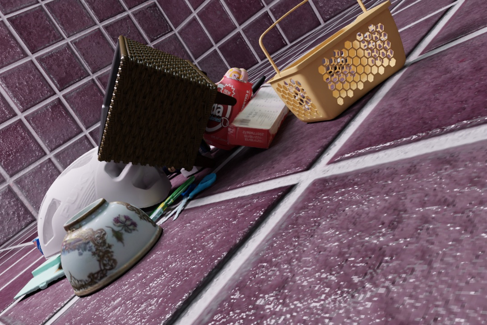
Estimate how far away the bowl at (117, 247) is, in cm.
62.8
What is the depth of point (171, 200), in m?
0.70
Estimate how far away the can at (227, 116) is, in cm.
85.5
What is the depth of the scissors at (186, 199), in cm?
71.1
